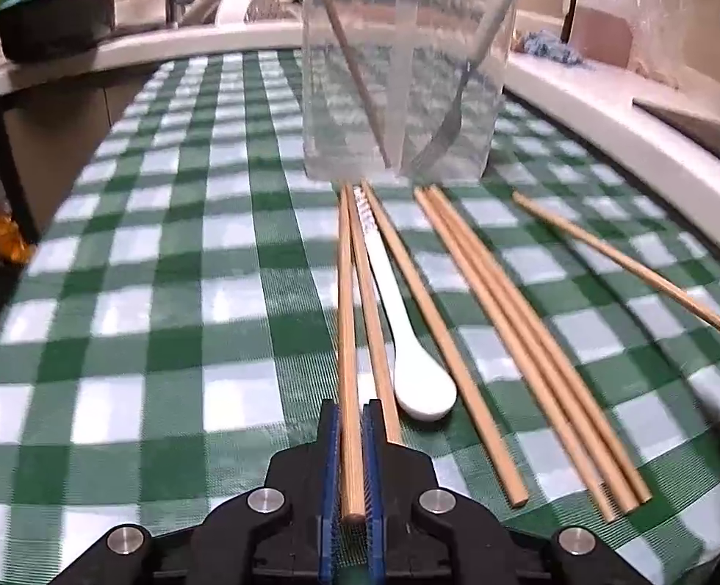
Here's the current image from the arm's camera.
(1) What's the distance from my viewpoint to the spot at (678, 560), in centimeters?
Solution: 11.8
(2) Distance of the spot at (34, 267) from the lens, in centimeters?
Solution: 22.3
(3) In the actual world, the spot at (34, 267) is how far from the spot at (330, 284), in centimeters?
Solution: 18.4
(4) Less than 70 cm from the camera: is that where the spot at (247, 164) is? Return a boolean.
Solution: true
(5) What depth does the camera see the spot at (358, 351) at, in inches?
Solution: 7.7
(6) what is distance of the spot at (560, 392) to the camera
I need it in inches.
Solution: 7.0
